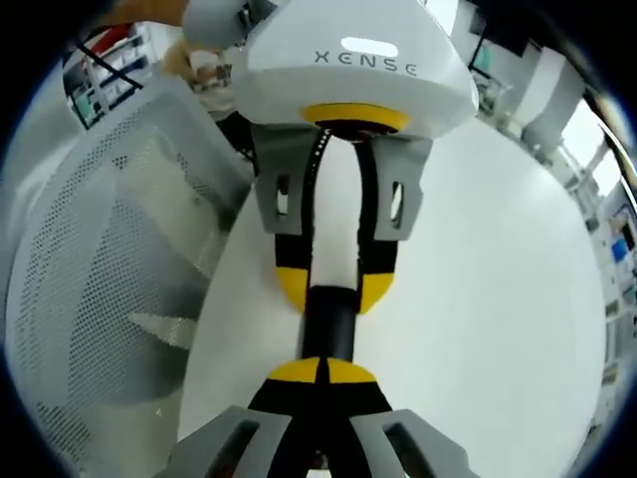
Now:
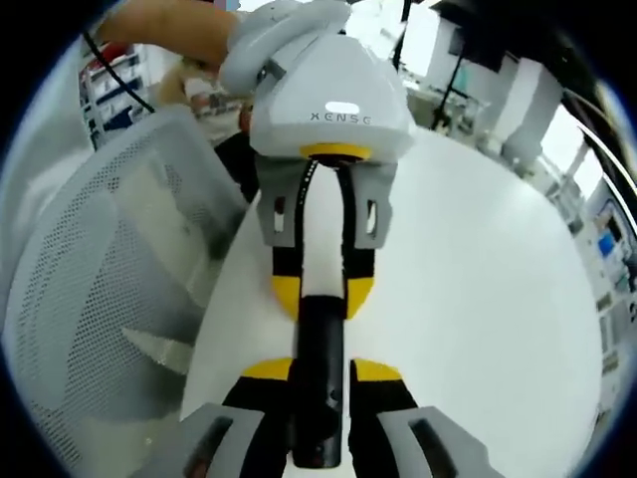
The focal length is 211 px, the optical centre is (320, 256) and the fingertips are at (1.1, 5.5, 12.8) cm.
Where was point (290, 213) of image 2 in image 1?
[296, 194]
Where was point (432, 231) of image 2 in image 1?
[456, 220]
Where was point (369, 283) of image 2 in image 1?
[389, 279]
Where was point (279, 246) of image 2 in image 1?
[282, 233]
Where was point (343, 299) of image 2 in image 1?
[357, 291]
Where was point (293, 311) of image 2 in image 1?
[299, 302]
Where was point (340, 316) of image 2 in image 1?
[353, 308]
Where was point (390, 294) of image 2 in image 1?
[409, 290]
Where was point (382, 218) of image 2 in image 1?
[410, 204]
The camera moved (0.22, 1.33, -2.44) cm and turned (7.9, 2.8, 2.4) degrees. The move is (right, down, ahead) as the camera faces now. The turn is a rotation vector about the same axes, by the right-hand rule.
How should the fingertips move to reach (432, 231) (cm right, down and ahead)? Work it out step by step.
Same point in image 1: (456, 220)
Lens distortion: too large to triangulate
Depth ≈ 25.8 cm
Right of the camera ≈ 15.2 cm
Down from the camera ≈ -3.4 cm
Offset = (right, down, depth) − fingertips = (15.2, -3.4, 25.8) − (1.1, 5.5, 12.8) = (14.1, -8.9, 13.0) cm
Between the fingers? no
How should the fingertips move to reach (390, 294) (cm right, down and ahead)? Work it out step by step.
Same point in image 1: (409, 290)
Lens distortion: small
With the camera's turn undone = (409, 290) rotated by (-7.9, -2.8, -2.4) degrees = (402, 316)
Parallax in y = 316 − 294 = 22 px
Pixels from centre = 316 − 256 = 60 px
Depth = (focal length × move down − pixels from centre × move ahead) ÷ parallax = (211 × 1.33 − 60 × (-2.44)) ÷ 22 = (280.63 − (-146.4)) ÷ 22 = 427.03 ÷ 22 = 19.4 cm
Right of the camera ≈ 6.7 cm
Down from the camera ≈ 3.7 cm
Offset = (right, down, depth) − fingertips = (6.7, 3.7, 19.4) − (1.1, 5.5, 12.8) = (5.6, -1.8, 6.6) cm
Between the fingers? no
